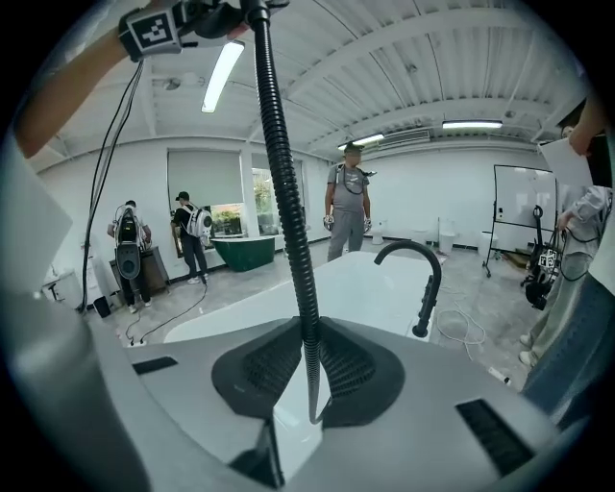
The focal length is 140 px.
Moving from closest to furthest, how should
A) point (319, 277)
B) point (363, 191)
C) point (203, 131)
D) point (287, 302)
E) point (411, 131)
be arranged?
point (287, 302) < point (319, 277) < point (363, 191) < point (203, 131) < point (411, 131)

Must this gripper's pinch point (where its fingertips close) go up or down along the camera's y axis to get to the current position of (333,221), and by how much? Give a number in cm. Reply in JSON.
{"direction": "up", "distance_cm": 36.8}

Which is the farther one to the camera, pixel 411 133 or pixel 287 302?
pixel 411 133

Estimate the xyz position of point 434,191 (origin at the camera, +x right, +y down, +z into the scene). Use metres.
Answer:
(3.161, -1.453, 2.907)

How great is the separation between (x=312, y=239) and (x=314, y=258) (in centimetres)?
155.6

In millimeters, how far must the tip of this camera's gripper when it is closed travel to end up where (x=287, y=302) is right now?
616

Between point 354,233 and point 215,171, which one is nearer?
point 354,233

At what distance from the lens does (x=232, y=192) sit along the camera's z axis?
2.893 m

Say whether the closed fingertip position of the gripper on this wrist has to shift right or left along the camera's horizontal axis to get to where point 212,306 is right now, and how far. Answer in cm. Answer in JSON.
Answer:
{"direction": "left", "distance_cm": 120.1}

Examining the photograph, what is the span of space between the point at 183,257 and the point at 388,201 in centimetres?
520.6

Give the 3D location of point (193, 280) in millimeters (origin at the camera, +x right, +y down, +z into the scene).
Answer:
(-2020, 544, 2085)

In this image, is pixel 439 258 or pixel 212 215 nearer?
pixel 439 258

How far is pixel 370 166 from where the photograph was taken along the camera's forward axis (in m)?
3.896

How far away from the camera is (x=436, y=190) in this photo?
9.412 ft

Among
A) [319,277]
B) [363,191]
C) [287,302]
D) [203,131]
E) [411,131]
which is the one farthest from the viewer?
[411,131]

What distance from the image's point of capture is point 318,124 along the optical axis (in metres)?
2.530

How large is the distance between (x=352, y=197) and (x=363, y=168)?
340.7 centimetres

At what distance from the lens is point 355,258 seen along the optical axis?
116.1 centimetres

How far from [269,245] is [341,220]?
68.61 inches

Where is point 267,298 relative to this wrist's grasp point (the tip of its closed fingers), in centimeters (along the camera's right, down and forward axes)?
(-20.6, 19.3, 57.5)

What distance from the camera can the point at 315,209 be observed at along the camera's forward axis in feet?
14.814

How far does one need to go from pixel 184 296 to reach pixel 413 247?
8.583 ft

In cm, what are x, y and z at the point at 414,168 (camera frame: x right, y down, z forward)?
(274.7, -212.0, 308.5)

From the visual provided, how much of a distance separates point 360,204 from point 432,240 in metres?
3.182

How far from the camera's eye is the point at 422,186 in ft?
10.157

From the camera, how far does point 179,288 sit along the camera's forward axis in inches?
74.55

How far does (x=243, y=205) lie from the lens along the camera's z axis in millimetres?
3131
